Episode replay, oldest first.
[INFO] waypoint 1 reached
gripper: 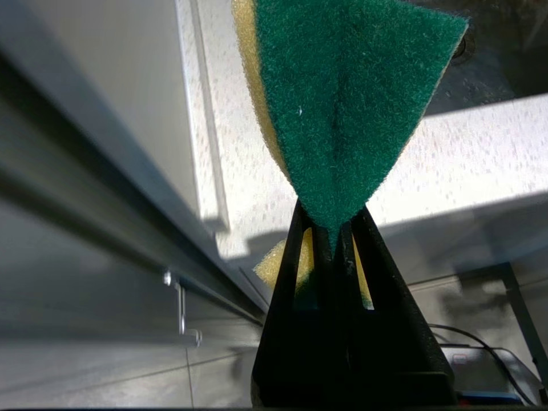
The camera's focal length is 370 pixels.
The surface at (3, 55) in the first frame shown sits twelve centimetres from the camera.
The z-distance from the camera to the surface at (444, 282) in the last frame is one hundred thirteen centimetres.
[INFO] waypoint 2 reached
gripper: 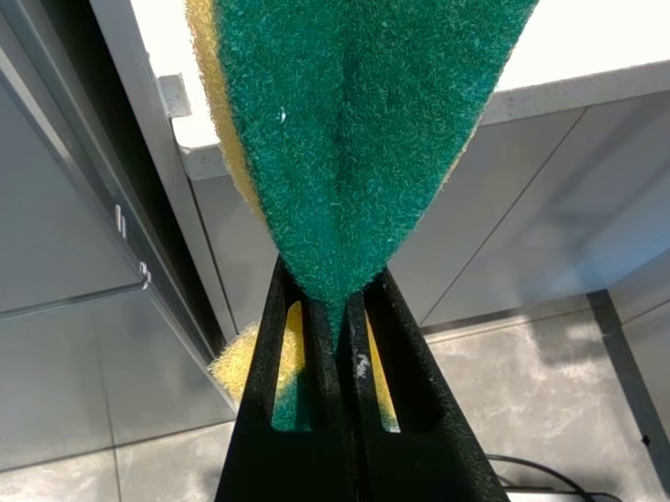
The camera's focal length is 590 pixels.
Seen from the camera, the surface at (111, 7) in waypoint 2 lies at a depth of twenty-seven centimetres.
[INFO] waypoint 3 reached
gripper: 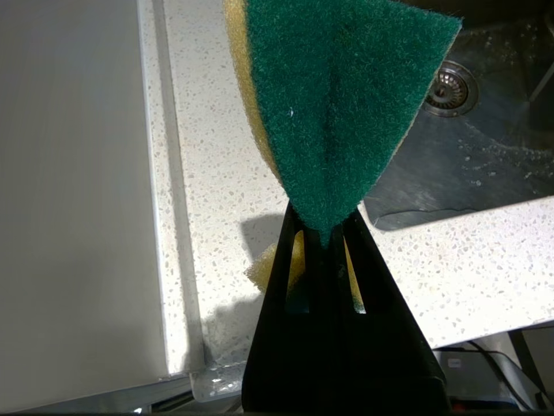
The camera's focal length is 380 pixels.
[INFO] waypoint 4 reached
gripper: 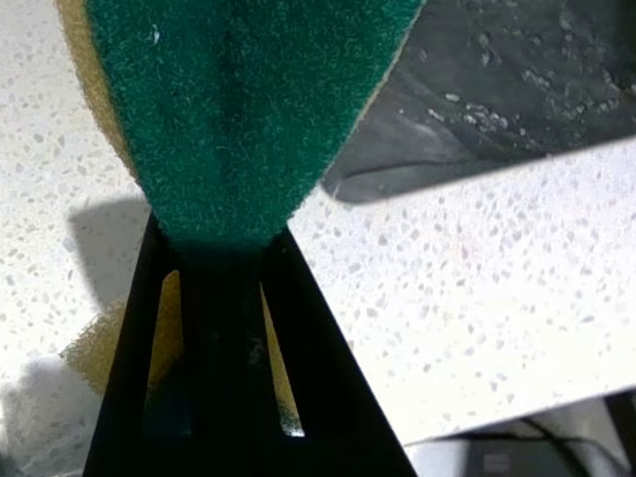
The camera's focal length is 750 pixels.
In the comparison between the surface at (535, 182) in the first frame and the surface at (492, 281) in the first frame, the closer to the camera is the surface at (535, 182) in the first frame.
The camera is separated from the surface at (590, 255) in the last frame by thirty-three centimetres.
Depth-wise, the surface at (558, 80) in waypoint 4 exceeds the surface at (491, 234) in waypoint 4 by twenty-eight centimetres.
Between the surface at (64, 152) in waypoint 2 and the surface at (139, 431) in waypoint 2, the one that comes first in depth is the surface at (64, 152) in waypoint 2.
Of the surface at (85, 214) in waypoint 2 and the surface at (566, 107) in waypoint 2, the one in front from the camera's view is the surface at (85, 214) in waypoint 2.
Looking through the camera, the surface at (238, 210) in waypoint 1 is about thirty-three centimetres away.
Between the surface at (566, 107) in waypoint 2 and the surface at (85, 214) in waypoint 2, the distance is thirty-three centimetres.
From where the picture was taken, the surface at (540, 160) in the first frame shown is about thirty-two centimetres away.
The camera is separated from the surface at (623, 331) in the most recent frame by thirty-two centimetres.
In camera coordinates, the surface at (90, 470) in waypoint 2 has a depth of one hundred two centimetres.
